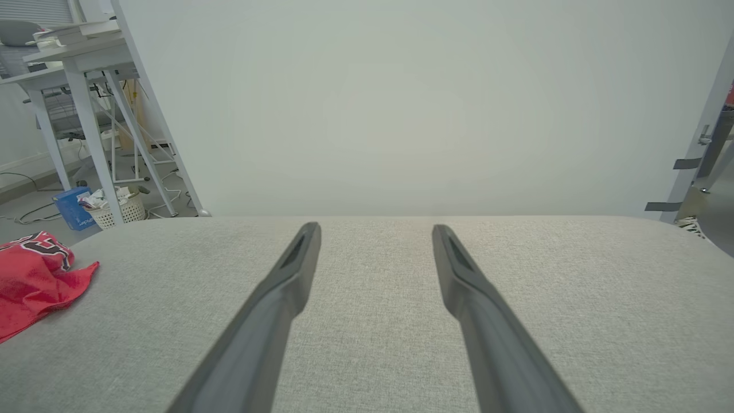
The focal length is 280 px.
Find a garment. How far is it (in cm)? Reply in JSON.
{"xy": [59, 285], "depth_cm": 34.7}
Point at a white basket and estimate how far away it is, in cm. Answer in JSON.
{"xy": [133, 211], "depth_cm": 134.8}
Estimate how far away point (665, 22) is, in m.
0.41
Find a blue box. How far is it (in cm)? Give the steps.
Position in the image: (77, 217)
Edges: (70, 190), (85, 227)
Size in pixels = sqrt((85 - 70)^2 + (227 - 190)^2) = 40 px
Physical size: about 20.8 cm
Distance from the camera = focal length * physical size / size in pixels = 280 * 20.8 / 40 = 145.6 cm
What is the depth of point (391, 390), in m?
0.22
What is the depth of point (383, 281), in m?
0.32
